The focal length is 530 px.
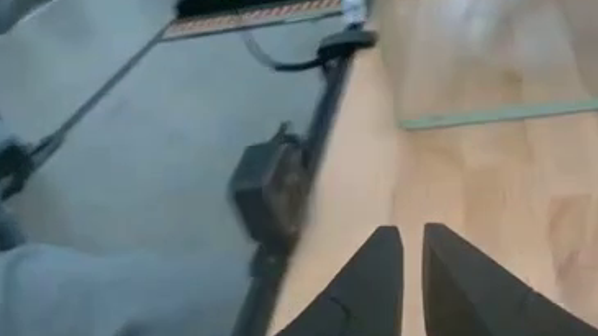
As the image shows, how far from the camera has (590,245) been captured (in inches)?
10.59

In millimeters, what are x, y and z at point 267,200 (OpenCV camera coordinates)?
(-17, 19, 312)

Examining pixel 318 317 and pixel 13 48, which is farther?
pixel 13 48

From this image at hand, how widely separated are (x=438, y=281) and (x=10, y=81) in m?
3.966

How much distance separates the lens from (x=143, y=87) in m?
2.921

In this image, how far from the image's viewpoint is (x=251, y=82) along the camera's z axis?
8.446 feet

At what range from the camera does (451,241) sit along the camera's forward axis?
93 millimetres

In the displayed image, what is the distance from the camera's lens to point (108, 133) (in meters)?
2.578

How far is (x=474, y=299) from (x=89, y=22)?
15.095ft

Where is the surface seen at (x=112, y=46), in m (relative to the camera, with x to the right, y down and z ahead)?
(-1.187, -0.784, 3.576)

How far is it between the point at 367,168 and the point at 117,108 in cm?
259.7

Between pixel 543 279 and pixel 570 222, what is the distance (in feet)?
0.146

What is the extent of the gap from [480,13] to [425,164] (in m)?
0.248

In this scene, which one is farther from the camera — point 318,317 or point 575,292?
point 575,292

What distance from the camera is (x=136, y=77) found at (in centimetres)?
305.4

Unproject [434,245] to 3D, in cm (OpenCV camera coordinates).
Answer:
(2.4, 1.4, 9.2)

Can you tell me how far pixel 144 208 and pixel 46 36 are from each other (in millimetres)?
2815

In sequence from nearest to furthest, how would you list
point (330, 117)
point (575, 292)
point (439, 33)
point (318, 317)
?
point (318, 317) → point (575, 292) → point (330, 117) → point (439, 33)

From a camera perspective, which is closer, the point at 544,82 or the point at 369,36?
the point at 544,82

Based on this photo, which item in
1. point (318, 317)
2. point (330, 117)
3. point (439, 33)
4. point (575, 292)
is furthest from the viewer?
point (439, 33)

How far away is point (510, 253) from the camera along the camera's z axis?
0.924ft

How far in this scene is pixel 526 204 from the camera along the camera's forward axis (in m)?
0.306

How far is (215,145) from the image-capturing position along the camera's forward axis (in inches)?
86.74
